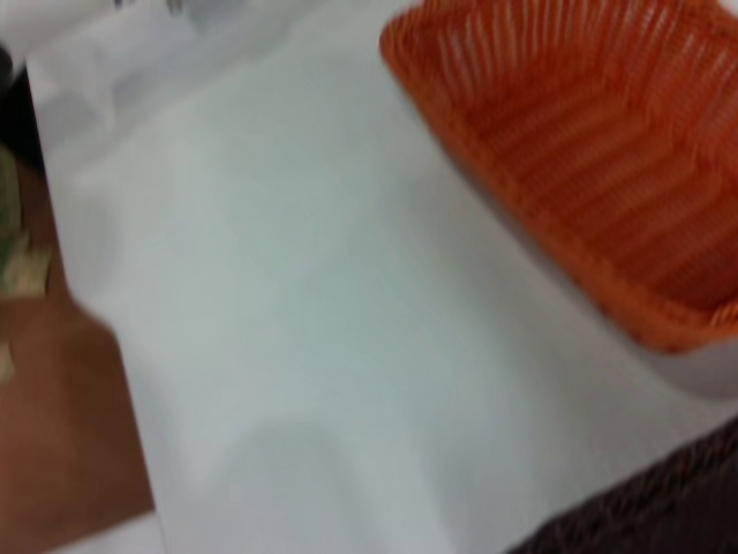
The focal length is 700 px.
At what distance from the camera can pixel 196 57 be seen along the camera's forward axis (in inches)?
23.22

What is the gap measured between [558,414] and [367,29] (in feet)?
1.191

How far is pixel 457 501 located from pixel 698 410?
14.4cm

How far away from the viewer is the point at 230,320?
45.2 centimetres

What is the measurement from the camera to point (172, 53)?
594mm

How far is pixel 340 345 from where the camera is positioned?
0.435m

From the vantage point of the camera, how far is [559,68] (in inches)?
20.71

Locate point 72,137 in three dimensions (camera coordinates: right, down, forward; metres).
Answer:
(-0.238, -0.110, 0.552)

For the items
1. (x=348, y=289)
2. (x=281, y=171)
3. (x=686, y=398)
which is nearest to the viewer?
(x=686, y=398)

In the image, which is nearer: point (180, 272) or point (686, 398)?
point (686, 398)

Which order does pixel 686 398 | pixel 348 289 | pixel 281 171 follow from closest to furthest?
pixel 686 398 < pixel 348 289 < pixel 281 171

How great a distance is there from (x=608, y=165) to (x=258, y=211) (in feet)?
0.798

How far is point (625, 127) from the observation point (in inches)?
19.40

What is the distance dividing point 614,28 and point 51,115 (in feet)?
1.440

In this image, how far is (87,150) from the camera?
0.544m

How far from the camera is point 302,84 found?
22.13 inches

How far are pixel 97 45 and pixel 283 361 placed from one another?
0.357 metres

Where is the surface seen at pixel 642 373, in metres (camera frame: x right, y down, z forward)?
(0.154, 0.055, 0.407)

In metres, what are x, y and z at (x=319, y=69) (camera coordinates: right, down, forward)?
(-0.046, -0.170, 0.570)

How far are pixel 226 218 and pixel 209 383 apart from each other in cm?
12.6

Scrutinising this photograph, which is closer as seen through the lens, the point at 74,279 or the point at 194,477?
the point at 194,477

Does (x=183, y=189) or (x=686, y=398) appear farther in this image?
(x=183, y=189)

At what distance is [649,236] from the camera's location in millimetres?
443
